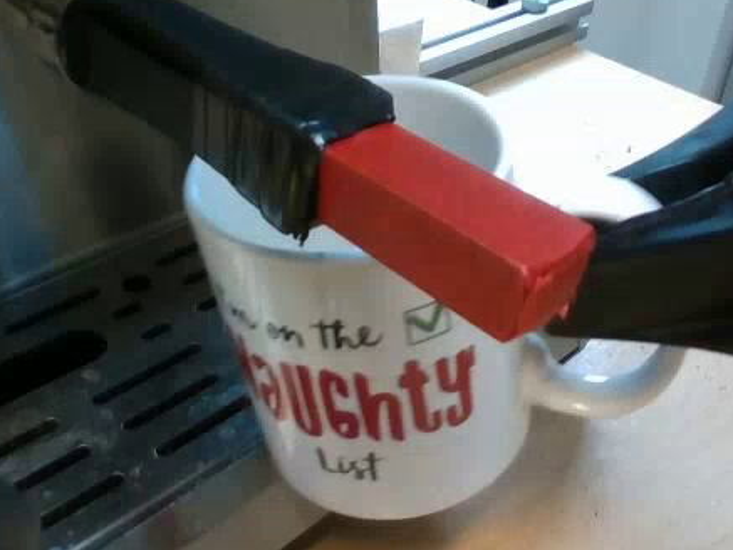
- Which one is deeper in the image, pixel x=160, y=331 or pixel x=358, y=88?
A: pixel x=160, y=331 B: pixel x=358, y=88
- A
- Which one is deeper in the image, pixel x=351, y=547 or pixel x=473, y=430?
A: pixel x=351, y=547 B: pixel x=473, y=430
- A
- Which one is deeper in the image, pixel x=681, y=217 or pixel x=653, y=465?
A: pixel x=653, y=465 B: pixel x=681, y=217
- A
